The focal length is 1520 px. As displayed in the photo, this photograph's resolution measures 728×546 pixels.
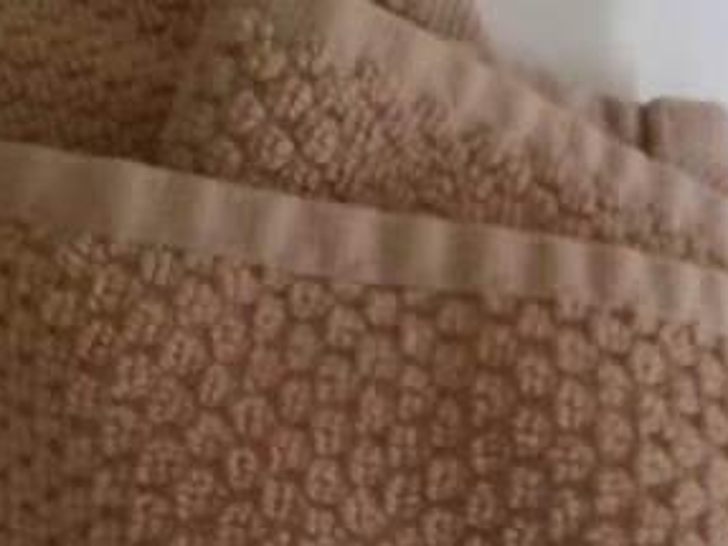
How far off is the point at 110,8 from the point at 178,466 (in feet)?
0.234

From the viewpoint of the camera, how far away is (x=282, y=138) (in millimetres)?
182

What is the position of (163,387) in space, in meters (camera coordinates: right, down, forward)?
(-0.022, 0.013, 0.169)

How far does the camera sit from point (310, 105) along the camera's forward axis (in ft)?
0.600

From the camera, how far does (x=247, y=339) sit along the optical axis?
0.562 feet

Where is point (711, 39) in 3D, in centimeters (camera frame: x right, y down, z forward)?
(5.9, -4.0, 26.1)

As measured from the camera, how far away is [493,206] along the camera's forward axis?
184mm

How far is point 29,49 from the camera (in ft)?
0.667

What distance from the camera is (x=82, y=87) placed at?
20.3 cm

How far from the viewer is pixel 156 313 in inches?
6.73

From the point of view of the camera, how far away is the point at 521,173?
0.606 ft

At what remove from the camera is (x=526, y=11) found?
23.8 centimetres

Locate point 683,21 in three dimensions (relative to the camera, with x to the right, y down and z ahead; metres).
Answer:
(0.054, -0.042, 0.256)
